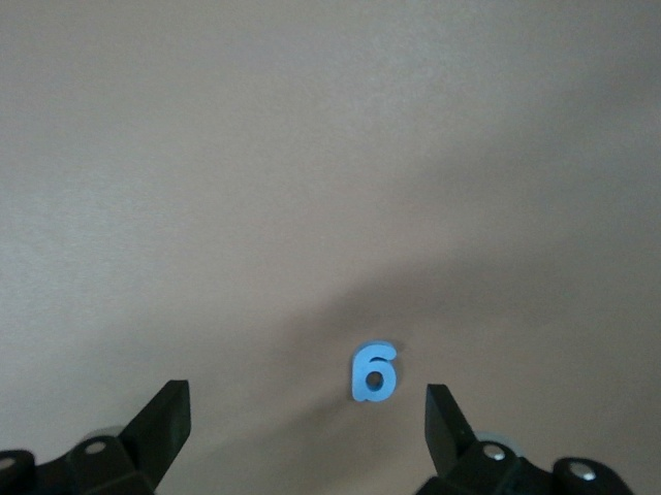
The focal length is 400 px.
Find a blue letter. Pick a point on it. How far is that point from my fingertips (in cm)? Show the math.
Where the fingertips would meet: pixel (308, 403), depth ~ 16.4 cm
Blue letter: pixel (375, 376), depth ~ 22.4 cm
Ahead = object depth - fingertip depth = 22.4 - 16.4 = 6.0 cm
Right of the fingertips ~ 3.4 cm
Down from the fingertips ~ 0.8 cm
Distance = sqrt(ahead**2 + right**2 + down**2) = sqrt(6.0**2 + 3.4**2 + 0.8**2) = 6.9 cm
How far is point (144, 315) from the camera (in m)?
0.217
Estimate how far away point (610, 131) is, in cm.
21.3
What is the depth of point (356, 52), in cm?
20.3
